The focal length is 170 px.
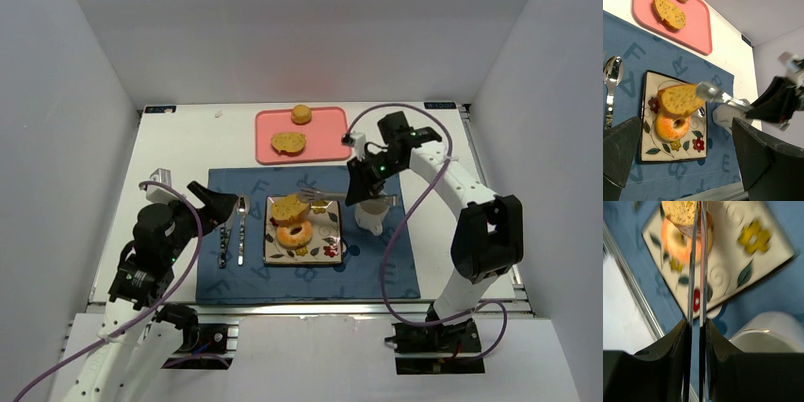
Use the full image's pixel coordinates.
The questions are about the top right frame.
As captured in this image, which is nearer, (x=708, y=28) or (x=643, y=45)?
(x=643, y=45)

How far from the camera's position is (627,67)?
36.1 cm

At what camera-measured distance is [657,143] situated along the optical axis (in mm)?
372

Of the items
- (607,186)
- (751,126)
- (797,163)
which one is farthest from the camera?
(751,126)

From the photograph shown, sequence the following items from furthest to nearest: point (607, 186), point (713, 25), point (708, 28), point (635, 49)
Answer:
point (713, 25) → point (708, 28) → point (635, 49) → point (607, 186)

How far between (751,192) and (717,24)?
0.719 m

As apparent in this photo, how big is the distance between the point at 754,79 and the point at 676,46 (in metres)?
0.540

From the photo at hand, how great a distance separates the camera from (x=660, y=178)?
1.207 ft

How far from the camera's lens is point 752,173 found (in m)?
0.104

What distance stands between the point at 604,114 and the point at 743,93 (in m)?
0.588

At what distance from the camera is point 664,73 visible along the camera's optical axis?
1.439ft

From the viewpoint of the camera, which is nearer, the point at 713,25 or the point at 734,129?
the point at 734,129

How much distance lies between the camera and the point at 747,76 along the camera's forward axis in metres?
0.835

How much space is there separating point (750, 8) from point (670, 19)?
1.453 feet

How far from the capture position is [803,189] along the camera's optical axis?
0.063 metres

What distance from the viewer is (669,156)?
1.258ft

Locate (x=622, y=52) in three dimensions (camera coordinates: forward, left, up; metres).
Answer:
(0.361, 0.183, 0.110)

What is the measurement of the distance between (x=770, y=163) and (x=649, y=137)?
320 mm

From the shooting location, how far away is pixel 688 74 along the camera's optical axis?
507 millimetres

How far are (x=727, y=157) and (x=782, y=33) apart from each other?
727mm

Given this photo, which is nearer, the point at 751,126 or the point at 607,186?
the point at 607,186

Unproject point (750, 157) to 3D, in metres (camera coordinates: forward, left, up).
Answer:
(0.106, -0.030, -0.036)

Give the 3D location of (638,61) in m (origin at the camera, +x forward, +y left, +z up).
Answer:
(0.387, 0.156, 0.093)
